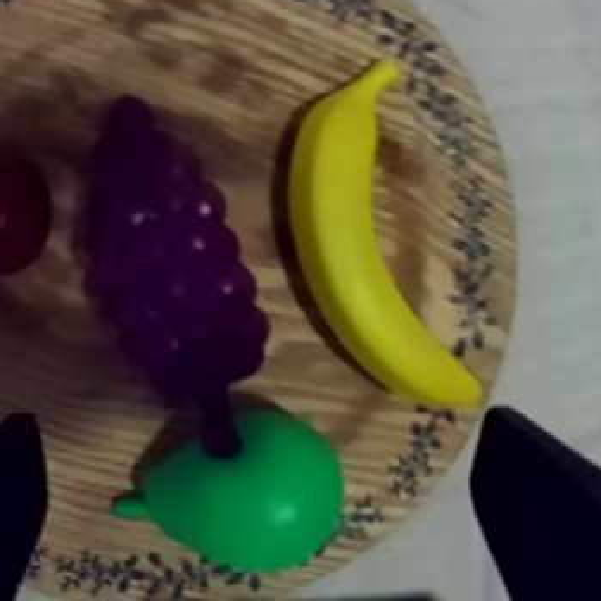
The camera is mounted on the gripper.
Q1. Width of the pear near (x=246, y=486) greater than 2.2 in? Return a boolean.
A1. True

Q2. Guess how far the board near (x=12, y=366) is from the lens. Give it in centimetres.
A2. Estimated at 28 cm.

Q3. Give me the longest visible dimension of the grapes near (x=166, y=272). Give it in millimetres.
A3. It's about 137 mm long.

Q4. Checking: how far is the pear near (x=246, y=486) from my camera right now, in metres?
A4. I'd estimate 0.24 m.

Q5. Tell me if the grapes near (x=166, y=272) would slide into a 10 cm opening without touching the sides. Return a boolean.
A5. True

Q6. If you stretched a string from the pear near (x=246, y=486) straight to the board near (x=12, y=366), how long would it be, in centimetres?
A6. roughly 11 cm

